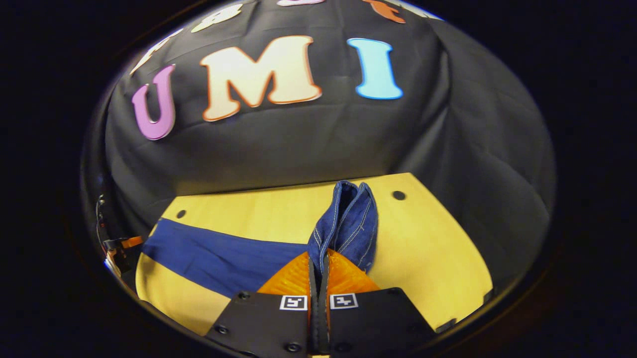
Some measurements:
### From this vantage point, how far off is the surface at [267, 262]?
29.0 centimetres

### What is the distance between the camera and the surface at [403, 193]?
51.8 centimetres

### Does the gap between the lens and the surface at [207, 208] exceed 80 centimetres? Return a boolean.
False

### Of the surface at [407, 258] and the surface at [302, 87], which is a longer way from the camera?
The surface at [302, 87]

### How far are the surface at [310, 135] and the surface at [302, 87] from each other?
17.7 centimetres

